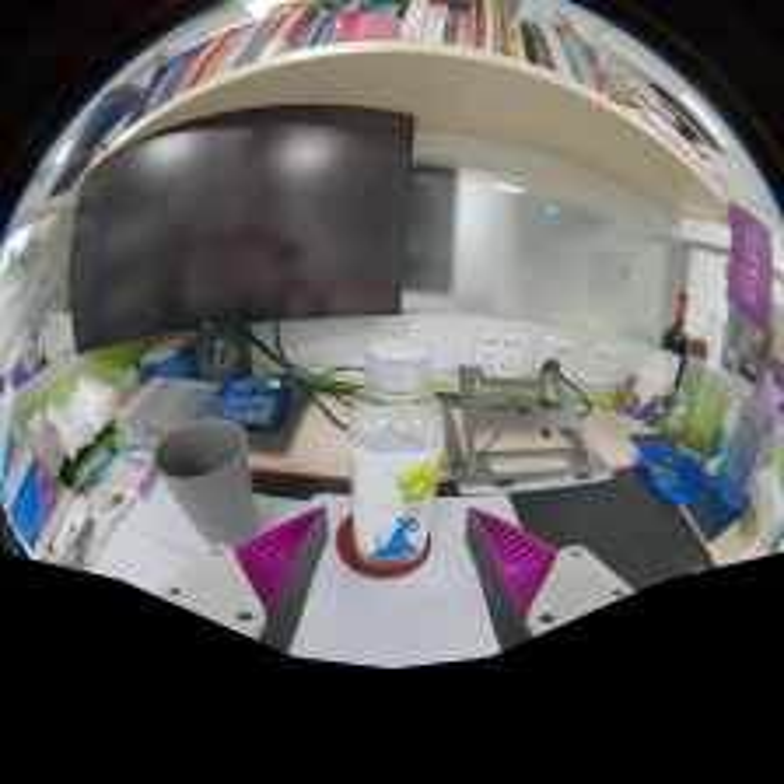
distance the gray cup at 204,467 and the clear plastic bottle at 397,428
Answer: Just about 20.2 cm.
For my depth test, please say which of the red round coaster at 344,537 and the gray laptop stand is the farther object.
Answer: The gray laptop stand, I'd say.
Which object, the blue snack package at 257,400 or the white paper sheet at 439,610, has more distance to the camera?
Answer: The blue snack package, I'd say.
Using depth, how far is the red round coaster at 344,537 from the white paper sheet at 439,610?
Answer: Looks like 11.0 cm.
